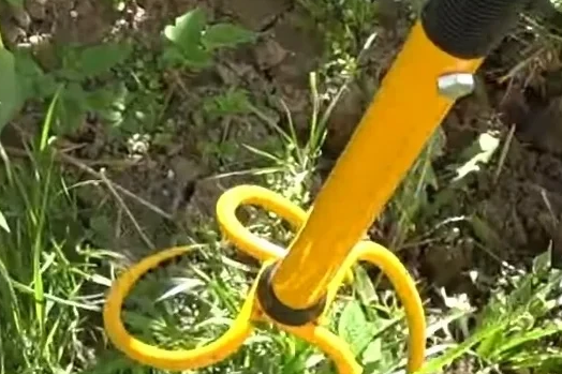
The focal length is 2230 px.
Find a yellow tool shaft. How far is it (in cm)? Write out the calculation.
Position in the image: (370, 168)
Endpoints: (286, 304), (441, 50)
Apparent span = √((441 − 286)² + (304 − 50)²) = 298 px
Real span ≈ 17.1 cm
Depth = focal length × real span ÷ apparent span = 2230 × 17.1 ÷ 298 = 128.0 cm
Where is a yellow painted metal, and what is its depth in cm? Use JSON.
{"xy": [242, 334], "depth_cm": 140.0}
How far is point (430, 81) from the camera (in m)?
1.23
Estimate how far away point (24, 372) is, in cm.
146.3
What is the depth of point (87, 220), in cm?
152.1
